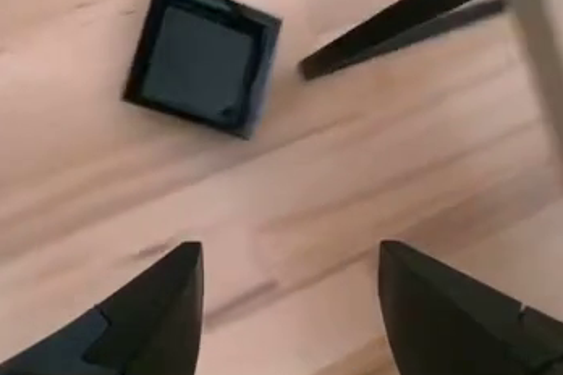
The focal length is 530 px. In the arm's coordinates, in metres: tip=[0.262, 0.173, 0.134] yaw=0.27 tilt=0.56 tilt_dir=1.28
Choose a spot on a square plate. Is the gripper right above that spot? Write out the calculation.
Square plate: pixel (198, 78)
Spot straight below the gripper: (172, 253)
Gap right in the picture ≈ 0.009 m
Gap up in the picture ≈ 0.082 m
Picture right, in the arm's axes = (cos(yaw), sin(yaw)) = (cos(0.27), sin(0.27)) = (0.964, 0.267)
Picture up, in the arm's axes = (-sin(yaw), cos(yaw)) = (-0.267, 0.964)
Move = gap right × picture right + gap up × picture up = 0.009 × (0.964, 0.267) + 0.082 × (-0.267, 0.964) = (-0.013, 0.081) m
New position = tip + move = (0.262, 0.173) + (-0.013, 0.081) = (0.249, 0.254) m
Length of the move = √((-0.013)² + 0.081²) = 0.082 m
Lined up (within 0.02 m)? 0.082 ≥ 0.02, so no
